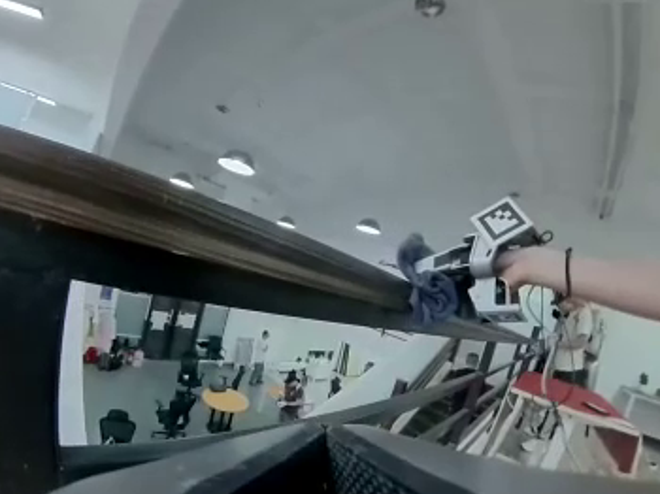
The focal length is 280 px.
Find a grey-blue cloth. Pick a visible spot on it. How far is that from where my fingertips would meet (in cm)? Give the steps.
Where the fingertips would meet: pixel (342, 413), depth ≈ 11.0 cm
Grey-blue cloth: pixel (432, 298), depth ≈ 44.2 cm
Forward = object depth - fingertip depth = 44.2 - 11.0 = 33.2 cm
Right of the fingertips ≈ 17.0 cm
Down from the fingertips ≈ -2.7 cm
Total distance = √(forward² + right² + down²) = √(33.2² + 17.0² + (-2.7)²) = 37.4 cm
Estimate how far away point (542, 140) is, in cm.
309.7
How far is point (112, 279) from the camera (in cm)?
17.9
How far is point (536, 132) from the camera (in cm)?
301.3
